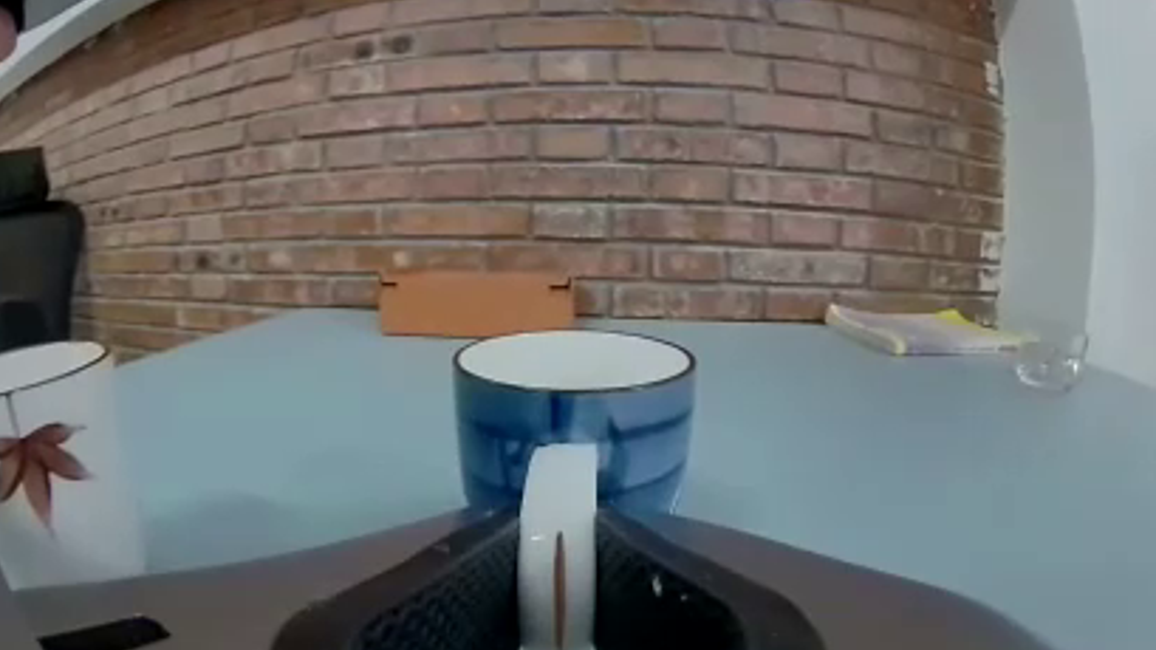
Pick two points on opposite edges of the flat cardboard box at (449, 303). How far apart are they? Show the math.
Actual size ≈ 24.5 cm
Edge pixels: (377, 303), (575, 303)
Size in pixels = 575 - 377 = 198 px
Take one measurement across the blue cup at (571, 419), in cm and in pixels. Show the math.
Actual size ≈ 6.9 cm
Edge pixels: (455, 418), (689, 422)
Size in pixels = sqrt((689 - 455)^2 + (422 - 418)^2) = 234 px
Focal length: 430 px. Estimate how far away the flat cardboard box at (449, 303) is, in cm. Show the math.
Depth = focal length * actual size / size in pixels = 430 * 24.5 / 198 = 53.2 cm
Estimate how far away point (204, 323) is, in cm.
73.2
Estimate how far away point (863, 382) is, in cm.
35.3
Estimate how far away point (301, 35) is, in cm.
62.2
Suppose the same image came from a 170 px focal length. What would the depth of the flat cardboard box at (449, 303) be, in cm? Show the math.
Depth = focal length * actual size / size in pixels = 170 * 24.5 / 198 = 21.0 cm
